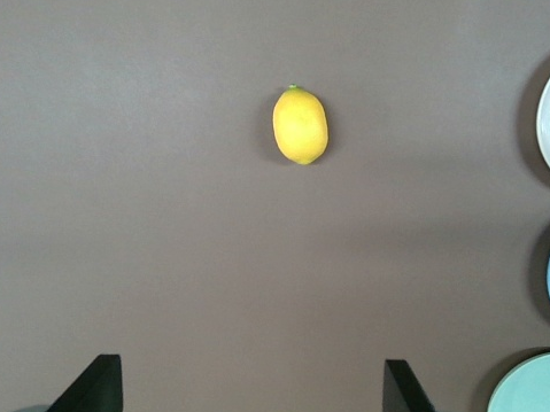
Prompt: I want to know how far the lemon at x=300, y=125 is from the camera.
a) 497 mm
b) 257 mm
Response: a

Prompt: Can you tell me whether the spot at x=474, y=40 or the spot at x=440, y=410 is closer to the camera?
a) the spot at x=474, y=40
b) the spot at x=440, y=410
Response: a

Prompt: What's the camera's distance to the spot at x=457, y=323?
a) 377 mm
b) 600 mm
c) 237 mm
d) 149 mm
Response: b

